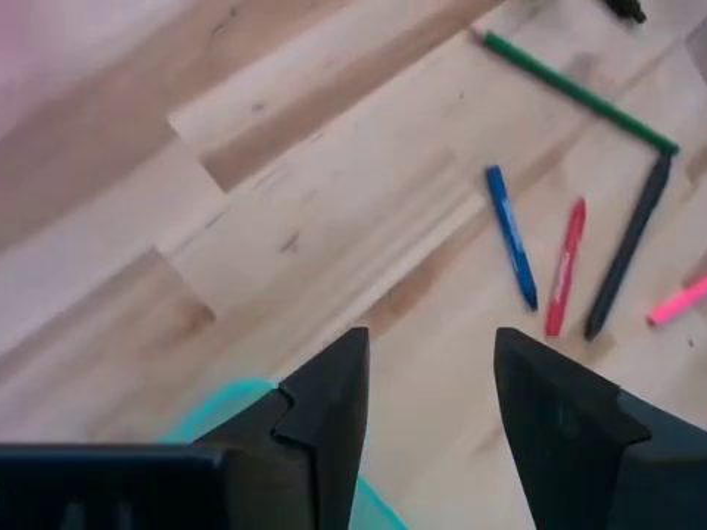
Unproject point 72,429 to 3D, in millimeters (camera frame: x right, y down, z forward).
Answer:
(-122, 72, 218)

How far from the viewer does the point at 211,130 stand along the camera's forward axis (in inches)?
9.42

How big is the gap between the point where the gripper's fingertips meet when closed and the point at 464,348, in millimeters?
167

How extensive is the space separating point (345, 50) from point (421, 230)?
4.15 inches

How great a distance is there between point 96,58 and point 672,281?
36.3cm

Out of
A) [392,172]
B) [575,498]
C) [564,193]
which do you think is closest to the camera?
[575,498]

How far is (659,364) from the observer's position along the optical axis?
303 millimetres

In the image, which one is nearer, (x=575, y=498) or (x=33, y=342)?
(x=575, y=498)

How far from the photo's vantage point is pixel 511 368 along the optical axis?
89 millimetres

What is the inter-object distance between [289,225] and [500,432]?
167 millimetres

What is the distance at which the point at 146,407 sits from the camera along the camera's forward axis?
22.5cm

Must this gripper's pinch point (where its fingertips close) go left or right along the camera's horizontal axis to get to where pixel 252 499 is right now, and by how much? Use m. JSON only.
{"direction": "left", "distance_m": 0.028}

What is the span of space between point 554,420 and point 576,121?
27.7cm

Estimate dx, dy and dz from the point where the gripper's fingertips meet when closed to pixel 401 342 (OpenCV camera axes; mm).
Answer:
(6, 22, 150)

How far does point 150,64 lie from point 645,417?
0.248m

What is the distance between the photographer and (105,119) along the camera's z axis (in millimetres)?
228

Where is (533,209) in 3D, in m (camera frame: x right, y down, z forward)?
(0.111, -0.034, 0.284)

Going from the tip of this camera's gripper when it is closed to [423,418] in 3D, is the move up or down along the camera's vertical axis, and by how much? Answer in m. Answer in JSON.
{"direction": "down", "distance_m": 0.064}

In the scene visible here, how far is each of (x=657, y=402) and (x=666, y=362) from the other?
2.8 cm

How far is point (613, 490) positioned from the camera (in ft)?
0.189

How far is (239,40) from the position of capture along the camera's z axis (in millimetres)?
245

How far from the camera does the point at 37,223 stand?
219 millimetres

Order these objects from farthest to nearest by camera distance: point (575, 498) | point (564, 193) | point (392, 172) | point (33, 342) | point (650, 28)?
point (650, 28) > point (564, 193) > point (392, 172) > point (33, 342) > point (575, 498)

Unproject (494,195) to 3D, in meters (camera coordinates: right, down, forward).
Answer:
(0.083, -0.041, 0.276)

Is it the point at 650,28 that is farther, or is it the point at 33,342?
the point at 650,28

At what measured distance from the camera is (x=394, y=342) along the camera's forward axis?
25.7cm

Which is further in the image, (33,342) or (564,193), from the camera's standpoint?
(564,193)
